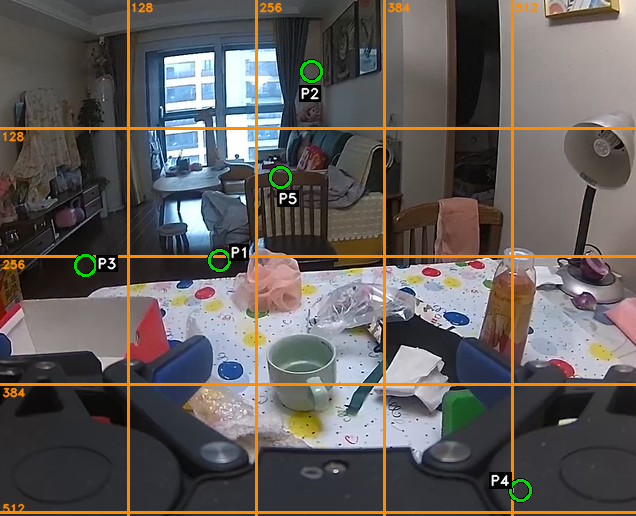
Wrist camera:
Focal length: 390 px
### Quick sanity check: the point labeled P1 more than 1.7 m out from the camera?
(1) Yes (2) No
1

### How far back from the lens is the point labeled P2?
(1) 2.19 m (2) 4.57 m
2

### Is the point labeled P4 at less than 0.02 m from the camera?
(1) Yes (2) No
2

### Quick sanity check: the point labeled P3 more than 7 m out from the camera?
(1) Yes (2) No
2

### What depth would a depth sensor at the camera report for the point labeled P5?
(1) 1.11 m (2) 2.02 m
2

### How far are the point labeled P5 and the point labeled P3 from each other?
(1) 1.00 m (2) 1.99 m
2

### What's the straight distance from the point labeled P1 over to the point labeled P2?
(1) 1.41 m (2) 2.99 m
2

